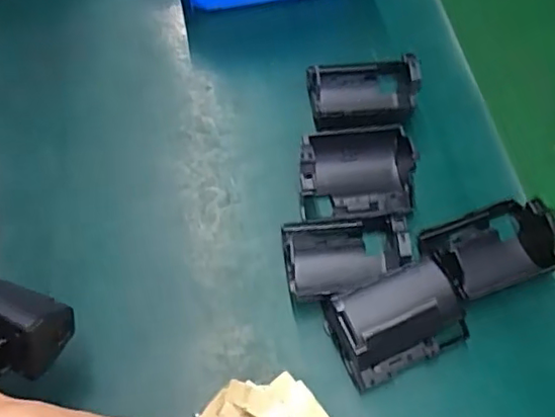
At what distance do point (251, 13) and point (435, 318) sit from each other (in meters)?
0.274

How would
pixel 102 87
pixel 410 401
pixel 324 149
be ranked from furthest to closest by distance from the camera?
pixel 102 87
pixel 324 149
pixel 410 401

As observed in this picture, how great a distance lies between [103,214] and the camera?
0.400 m

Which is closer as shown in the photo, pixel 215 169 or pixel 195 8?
pixel 215 169

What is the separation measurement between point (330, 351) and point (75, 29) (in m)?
0.310

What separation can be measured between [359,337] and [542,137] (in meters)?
0.241

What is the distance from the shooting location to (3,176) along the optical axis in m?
0.416

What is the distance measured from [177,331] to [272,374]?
60 millimetres

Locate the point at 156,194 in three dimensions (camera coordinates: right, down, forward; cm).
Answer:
(-7.8, -0.9, 40.9)

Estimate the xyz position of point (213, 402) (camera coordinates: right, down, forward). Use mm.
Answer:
(-34, 105, 343)

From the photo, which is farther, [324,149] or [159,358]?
[324,149]

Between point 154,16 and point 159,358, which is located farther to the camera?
point 154,16

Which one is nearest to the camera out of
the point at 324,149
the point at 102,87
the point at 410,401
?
the point at 410,401

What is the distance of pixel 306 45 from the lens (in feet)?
1.514

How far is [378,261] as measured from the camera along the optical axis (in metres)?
0.376

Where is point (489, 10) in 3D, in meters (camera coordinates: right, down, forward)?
(0.170, -0.158, 0.507)

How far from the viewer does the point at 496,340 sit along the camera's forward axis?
366mm

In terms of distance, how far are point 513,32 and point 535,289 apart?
0.741 ft

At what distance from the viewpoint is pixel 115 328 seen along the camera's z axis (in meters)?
0.363

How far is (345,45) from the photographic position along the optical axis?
457 millimetres

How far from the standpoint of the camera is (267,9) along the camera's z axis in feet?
1.585

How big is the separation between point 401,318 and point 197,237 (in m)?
0.136

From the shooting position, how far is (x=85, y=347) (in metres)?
0.357
